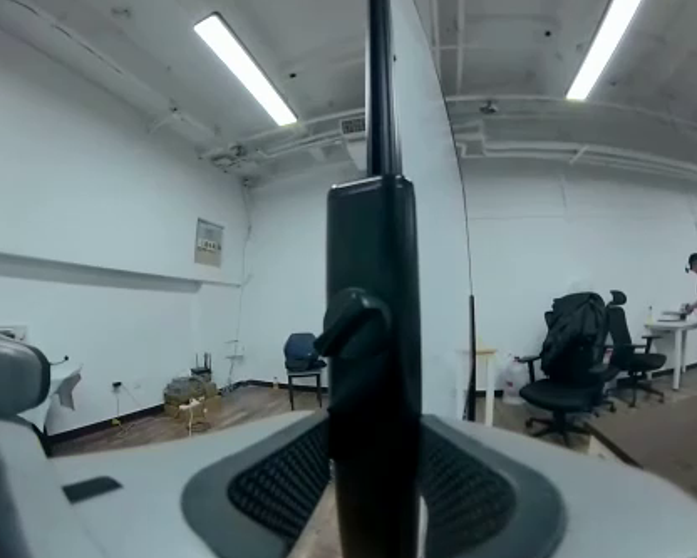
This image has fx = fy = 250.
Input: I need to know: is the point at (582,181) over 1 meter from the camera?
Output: Yes.
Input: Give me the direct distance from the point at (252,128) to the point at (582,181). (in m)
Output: That's roughly 4.07 meters.
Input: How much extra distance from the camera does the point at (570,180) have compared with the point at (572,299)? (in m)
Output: I'd say 0.73 meters.
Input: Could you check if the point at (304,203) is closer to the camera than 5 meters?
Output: Yes.
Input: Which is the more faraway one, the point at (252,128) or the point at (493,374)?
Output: I'd go with the point at (252,128).
